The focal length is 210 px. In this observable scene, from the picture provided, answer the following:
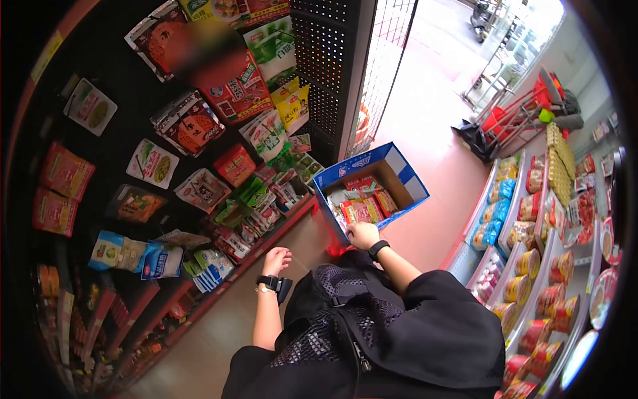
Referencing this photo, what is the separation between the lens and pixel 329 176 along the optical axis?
2.221ft

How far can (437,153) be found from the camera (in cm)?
153.5

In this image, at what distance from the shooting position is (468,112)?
1526 millimetres

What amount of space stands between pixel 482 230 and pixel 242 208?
4.798 feet

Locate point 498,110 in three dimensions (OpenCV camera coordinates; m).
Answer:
(1.702, -0.824, 1.172)

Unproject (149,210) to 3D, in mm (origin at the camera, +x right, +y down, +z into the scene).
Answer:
(-486, 31, 456)

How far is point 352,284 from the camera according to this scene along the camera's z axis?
0.413m

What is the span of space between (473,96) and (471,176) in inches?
39.35

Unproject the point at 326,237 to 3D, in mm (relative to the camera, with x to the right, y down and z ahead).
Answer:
(68, 237, 1269)

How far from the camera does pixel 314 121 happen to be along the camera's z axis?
996mm

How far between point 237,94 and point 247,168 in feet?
0.980

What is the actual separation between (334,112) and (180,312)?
1.506m

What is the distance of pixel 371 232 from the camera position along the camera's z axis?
1.771ft

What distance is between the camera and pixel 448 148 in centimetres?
146.9

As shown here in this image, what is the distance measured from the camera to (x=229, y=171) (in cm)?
64.5

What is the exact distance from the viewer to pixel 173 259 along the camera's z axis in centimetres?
67.4
